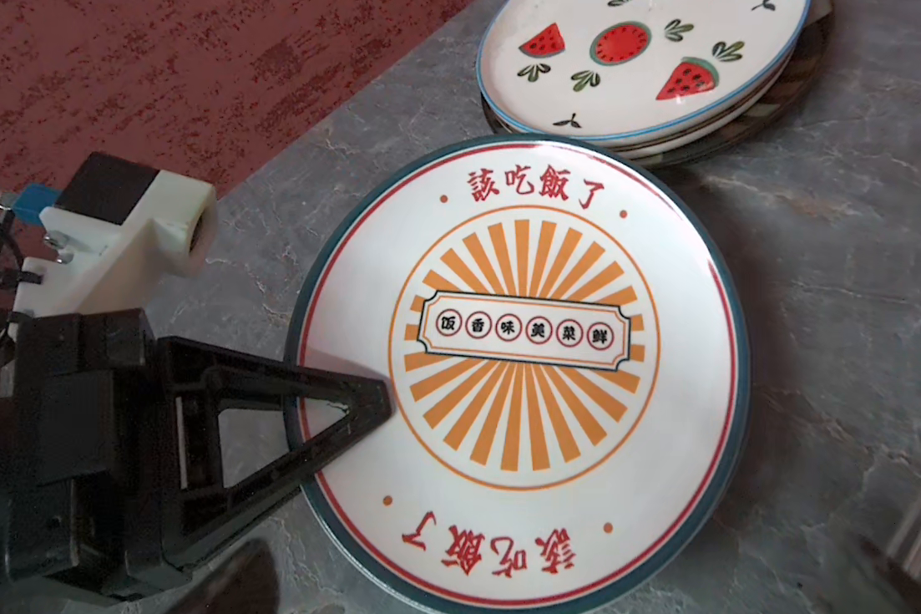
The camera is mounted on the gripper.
in-plane offset from the gripper's centerline to the dark plate at column 821, row 26 (centimetres; positive means right and down): [16, -5]
tool tip to the sunburst plate at column 524, row 374 along axis (centimetres): 13
jaw tips to the dark plate at column 821, row 26 forward along the approach axis (centimetres): 28
